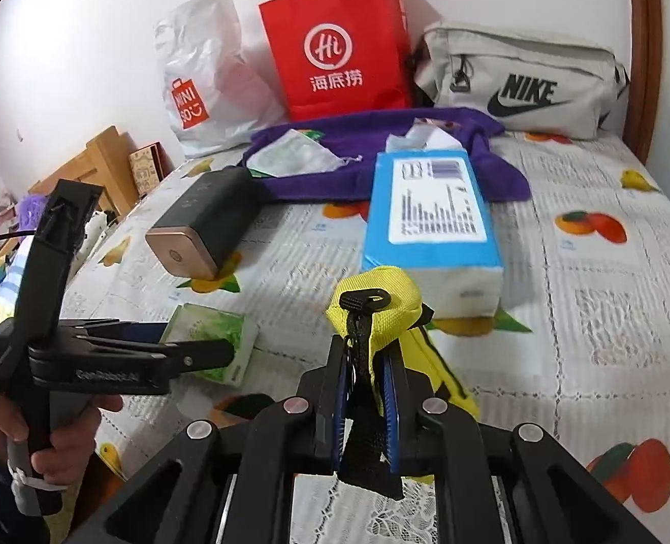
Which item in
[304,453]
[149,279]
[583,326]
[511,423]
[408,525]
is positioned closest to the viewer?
[304,453]

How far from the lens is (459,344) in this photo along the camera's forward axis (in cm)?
19.5

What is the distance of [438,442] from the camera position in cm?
6.5

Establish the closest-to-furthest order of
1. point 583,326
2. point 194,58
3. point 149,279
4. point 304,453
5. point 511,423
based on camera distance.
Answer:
point 304,453 < point 511,423 < point 583,326 < point 149,279 < point 194,58

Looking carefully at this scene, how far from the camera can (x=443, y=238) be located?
0.614 ft

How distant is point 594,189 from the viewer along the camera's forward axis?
0.884 ft

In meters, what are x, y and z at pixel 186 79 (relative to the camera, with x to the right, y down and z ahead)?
(-0.283, -0.347, 0.447)

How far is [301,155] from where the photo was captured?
39.7 centimetres

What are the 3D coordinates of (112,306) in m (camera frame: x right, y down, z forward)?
(-0.279, 0.043, 0.316)

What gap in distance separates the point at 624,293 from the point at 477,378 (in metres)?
0.156

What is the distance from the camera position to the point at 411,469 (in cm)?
6.2

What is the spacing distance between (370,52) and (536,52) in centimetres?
26.9

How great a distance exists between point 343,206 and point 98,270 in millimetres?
394

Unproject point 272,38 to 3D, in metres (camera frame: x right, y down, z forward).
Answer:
(-0.124, -0.414, 0.437)

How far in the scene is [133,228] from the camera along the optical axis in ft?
1.476

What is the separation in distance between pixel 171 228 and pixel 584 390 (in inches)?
14.45

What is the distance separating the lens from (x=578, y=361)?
0.157 m

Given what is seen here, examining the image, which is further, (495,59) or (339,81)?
(339,81)

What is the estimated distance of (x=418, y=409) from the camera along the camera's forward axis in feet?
0.245

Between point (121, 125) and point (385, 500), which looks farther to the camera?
point (121, 125)

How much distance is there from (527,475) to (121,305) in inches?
15.65

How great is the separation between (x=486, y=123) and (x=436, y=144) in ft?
0.518
